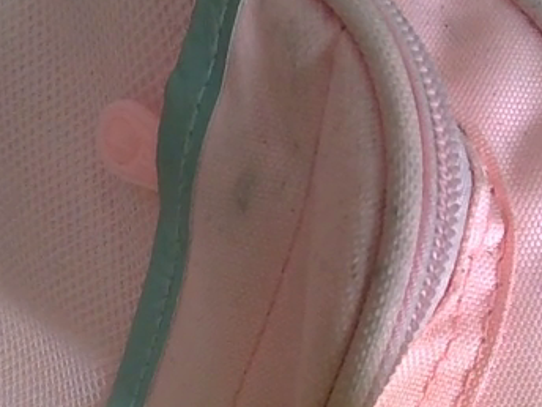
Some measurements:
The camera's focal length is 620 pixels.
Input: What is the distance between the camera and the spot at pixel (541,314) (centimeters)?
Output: Roughly 10.2 cm
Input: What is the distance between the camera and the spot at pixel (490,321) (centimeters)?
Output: Roughly 10.4 cm
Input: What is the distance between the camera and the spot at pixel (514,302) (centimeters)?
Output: Roughly 10.3 cm
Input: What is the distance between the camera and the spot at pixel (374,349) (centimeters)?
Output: Roughly 7.4 cm
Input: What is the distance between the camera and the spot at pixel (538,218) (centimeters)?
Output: Roughly 10.3 cm
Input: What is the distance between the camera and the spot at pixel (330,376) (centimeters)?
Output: Roughly 7.6 cm
